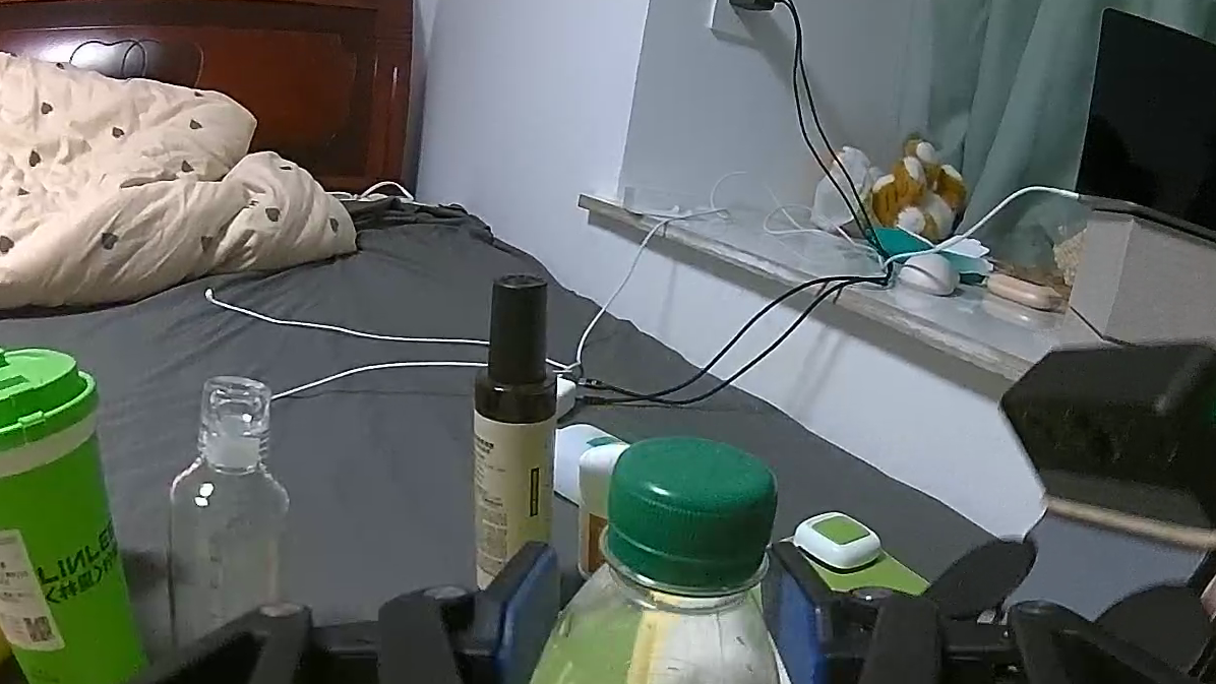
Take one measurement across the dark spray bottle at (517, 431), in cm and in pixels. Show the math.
True span: about 4.4 cm
Edge pixels: (474, 431), (555, 431)
Apparent span = 555 - 474 = 81 px
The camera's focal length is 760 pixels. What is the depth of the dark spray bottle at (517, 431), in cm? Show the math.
Distance = focal length * true span / apparent span = 760 * 4.4 / 81 = 41.3 cm
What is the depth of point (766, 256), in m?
0.841
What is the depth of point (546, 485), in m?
0.416
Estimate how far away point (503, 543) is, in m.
0.416
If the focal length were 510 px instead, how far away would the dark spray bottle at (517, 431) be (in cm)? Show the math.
Distance = focal length * true span / apparent span = 510 * 4.4 / 81 = 27.7 cm
